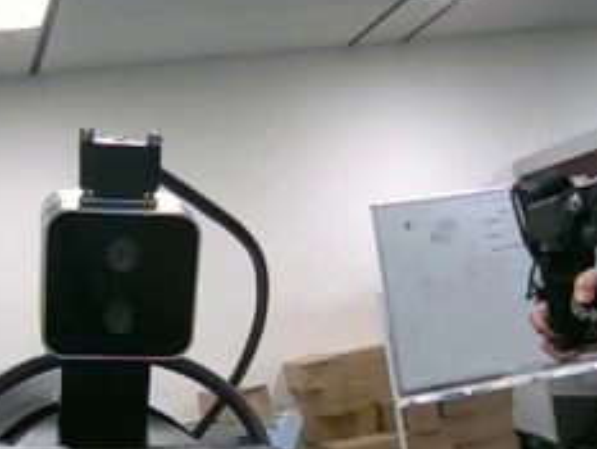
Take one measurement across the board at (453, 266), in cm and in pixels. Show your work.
Actual size ≈ 88.2 cm
Edges: (441, 197), (473, 379)
Size in pixels = √((473 - 441)² + (379 - 197)²) = 185 px
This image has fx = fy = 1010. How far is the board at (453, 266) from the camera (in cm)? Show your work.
Distance = focal length · actual size / size in pixels = 1010 · 88.2 / 185 = 481.5 cm
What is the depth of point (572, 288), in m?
1.015
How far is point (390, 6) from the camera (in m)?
5.165
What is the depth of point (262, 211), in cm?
535.1
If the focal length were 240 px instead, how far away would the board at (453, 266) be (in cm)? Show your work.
Distance = focal length · actual size / size in pixels = 240 · 88.2 / 185 = 114.4 cm
